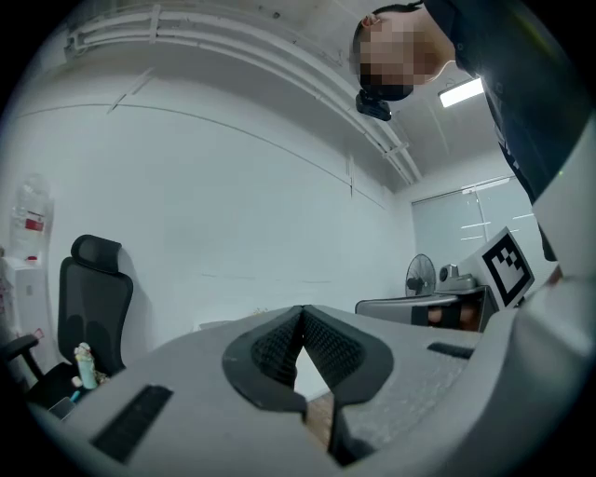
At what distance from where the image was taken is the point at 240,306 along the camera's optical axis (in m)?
0.808

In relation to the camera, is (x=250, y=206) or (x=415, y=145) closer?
(x=250, y=206)

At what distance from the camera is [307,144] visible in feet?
4.606

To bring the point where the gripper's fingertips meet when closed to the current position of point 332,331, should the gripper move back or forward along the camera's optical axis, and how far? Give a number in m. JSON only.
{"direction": "back", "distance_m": 0.041}

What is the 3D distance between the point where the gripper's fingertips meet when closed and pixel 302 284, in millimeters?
1024

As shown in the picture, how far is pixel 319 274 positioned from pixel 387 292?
1.404m

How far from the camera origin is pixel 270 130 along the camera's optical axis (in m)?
1.160

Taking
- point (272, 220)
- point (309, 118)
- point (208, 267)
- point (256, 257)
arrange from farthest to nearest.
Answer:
1. point (309, 118)
2. point (272, 220)
3. point (256, 257)
4. point (208, 267)

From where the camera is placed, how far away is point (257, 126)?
1.088 m

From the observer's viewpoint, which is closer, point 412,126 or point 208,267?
point 208,267

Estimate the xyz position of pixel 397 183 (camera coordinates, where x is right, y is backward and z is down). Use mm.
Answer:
(2069, -2551, -1158)

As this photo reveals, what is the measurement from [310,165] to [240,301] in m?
1.367

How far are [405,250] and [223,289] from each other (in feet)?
9.197

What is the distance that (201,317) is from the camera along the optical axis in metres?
0.670

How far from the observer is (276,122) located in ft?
3.988

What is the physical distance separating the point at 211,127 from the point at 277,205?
864 millimetres

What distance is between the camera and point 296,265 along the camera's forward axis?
3.549ft

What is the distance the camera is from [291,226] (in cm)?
112.0

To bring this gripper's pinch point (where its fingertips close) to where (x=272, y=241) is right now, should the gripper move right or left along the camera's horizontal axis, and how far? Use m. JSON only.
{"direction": "left", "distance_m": 0.210}

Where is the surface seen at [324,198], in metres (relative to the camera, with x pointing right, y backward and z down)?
(0.246, -1.379, -0.387)

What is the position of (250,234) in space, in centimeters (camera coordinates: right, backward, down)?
(-33.6, -93.1, -2.0)

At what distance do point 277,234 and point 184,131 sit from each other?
1.093 meters

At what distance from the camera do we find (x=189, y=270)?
68.7 centimetres

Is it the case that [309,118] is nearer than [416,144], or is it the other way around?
[309,118]

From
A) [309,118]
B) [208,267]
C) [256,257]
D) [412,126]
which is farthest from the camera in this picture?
[412,126]

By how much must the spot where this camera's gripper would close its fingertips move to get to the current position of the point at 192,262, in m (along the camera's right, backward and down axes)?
(-0.642, -0.594, 0.094)

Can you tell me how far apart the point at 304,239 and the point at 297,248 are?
9.7 cm
